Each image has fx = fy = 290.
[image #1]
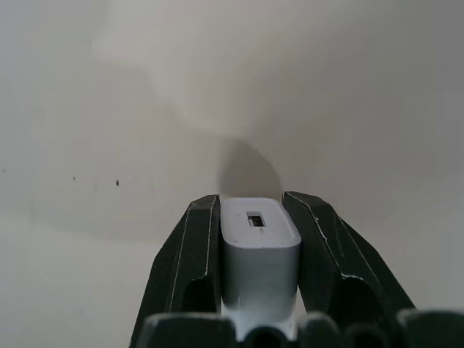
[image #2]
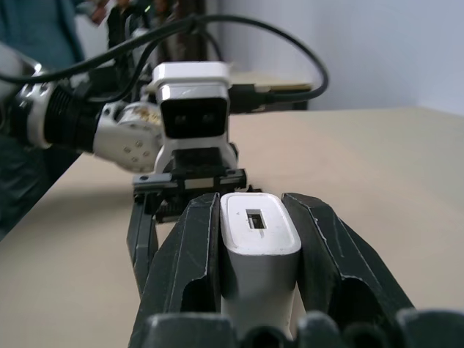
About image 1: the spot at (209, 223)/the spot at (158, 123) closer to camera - the spot at (209, 223)
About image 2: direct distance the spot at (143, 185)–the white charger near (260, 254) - 128 millimetres
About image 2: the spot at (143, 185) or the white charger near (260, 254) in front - the white charger near (260, 254)
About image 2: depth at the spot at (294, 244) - 77 millimetres
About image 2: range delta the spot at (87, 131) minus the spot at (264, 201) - 173 millimetres
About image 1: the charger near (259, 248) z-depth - 73 millimetres
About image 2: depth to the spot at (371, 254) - 65 millimetres
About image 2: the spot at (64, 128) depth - 265 millimetres
